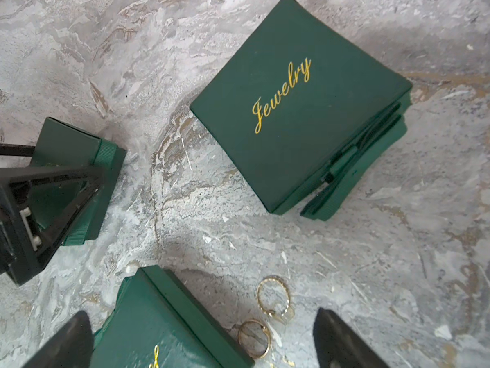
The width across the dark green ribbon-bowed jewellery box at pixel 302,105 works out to 98 mm.
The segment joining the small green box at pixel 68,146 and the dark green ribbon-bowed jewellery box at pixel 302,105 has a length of 195 mm.
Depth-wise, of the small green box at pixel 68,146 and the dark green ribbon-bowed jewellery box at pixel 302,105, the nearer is the dark green ribbon-bowed jewellery box.
